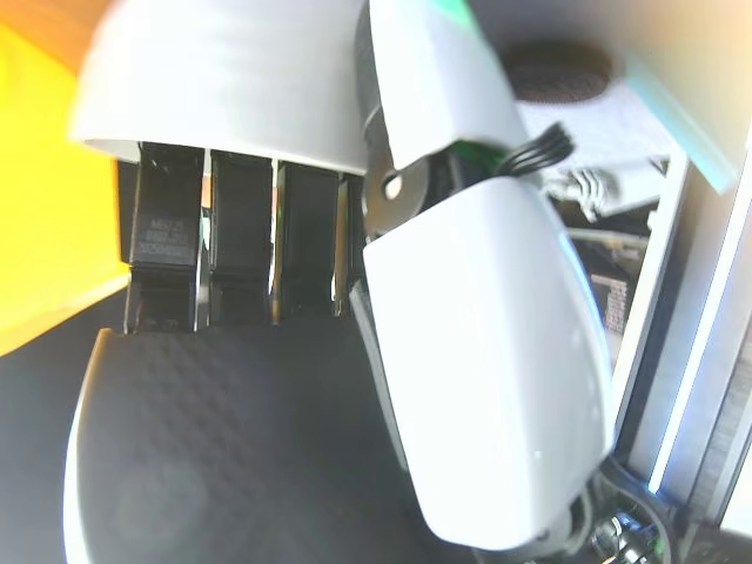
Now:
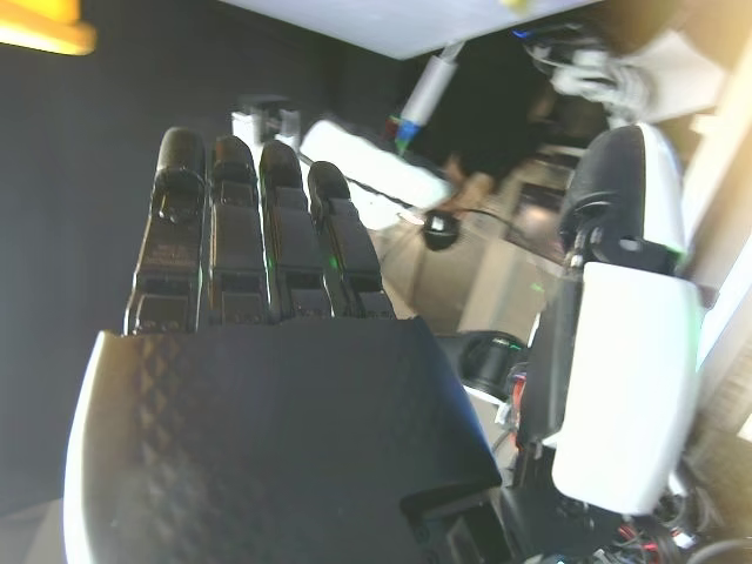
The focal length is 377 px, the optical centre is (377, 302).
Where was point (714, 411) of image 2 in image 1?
[696, 504]
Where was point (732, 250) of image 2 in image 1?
[679, 352]
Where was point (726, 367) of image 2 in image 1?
[696, 459]
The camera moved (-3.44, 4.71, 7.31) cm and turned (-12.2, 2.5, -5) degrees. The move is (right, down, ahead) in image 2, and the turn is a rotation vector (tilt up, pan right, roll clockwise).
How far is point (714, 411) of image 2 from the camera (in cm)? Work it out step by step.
In image 1: (696, 504)
Lens distortion: too large to triangulate
Depth ≈ 36.1 cm
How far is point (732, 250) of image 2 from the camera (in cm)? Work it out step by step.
In image 1: (679, 352)
Lens distortion: too large to triangulate
Depth ≈ 35.4 cm
